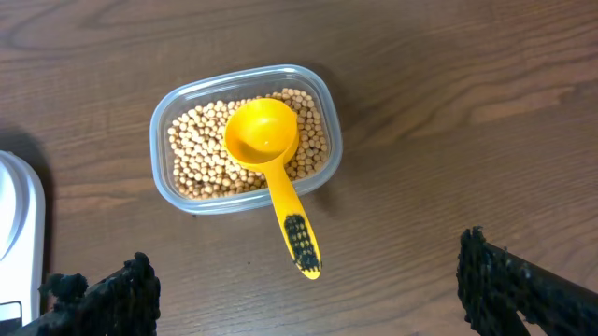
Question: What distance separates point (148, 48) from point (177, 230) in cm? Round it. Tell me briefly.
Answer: Roughly 23 cm.

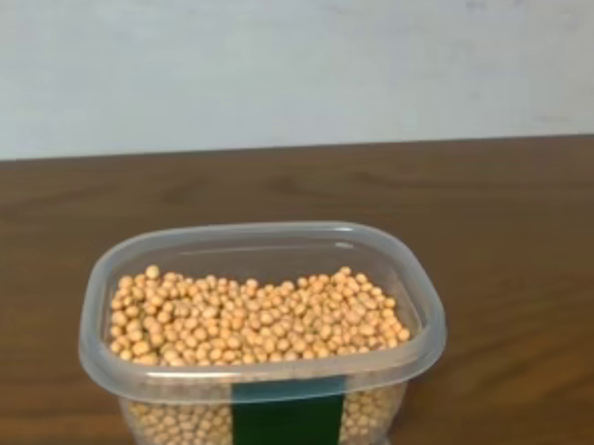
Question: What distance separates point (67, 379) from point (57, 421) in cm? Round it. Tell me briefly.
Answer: Roughly 3 cm.

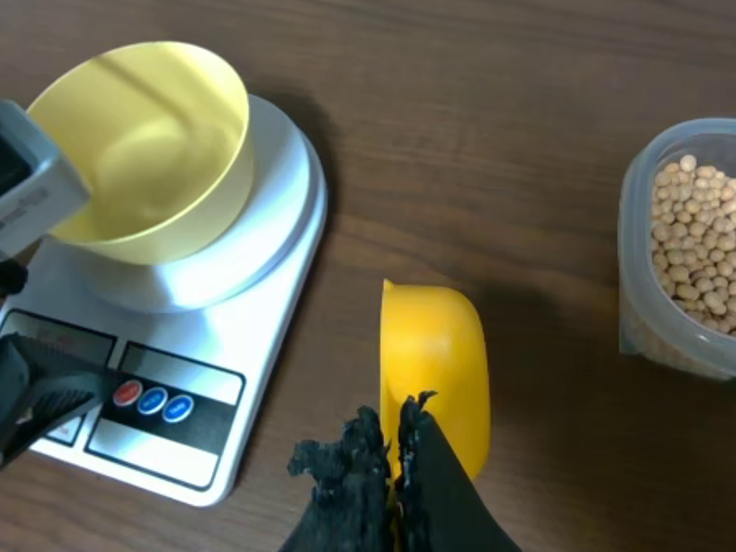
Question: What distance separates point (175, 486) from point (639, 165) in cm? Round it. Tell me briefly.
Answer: Roughly 26 cm.

